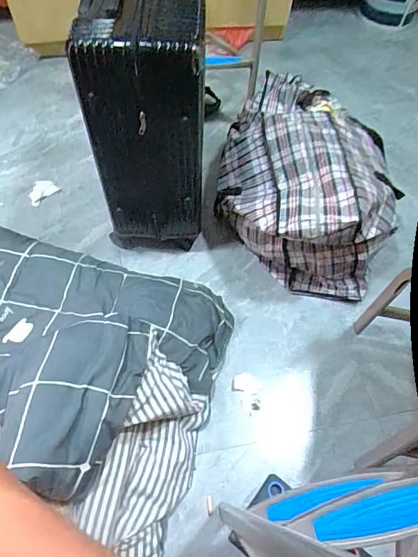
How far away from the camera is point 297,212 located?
40.12 inches

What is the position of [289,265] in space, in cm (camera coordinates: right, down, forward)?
(23.2, -3.8, 122.0)

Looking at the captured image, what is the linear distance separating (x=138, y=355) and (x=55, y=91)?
1227mm

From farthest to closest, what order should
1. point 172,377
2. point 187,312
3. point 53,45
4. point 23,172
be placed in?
1. point 53,45
2. point 23,172
3. point 187,312
4. point 172,377

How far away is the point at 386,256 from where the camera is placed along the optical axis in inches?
51.30

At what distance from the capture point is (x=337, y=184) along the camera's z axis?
1.04 metres

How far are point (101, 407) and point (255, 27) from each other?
152.2cm

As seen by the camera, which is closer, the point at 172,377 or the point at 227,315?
the point at 172,377

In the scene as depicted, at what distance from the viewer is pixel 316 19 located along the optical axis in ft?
6.57

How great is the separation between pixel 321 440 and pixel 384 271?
1.803 ft

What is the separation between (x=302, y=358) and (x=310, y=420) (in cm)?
16.2

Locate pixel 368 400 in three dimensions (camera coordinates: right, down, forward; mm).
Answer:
(406, 310, 1078)

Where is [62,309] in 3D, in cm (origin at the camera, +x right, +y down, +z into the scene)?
(-36.7, 7.8, 106.4)

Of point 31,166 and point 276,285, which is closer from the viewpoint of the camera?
point 276,285

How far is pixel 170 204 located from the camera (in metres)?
1.15

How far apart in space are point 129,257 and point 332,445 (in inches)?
29.84

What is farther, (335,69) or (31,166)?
(335,69)

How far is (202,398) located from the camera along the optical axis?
1.03m

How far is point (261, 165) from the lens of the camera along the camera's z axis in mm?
1173

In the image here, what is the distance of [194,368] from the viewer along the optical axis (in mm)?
1048

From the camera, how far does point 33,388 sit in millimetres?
827

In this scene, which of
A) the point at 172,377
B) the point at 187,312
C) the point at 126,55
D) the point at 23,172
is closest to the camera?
the point at 126,55

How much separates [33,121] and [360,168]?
1.19 meters
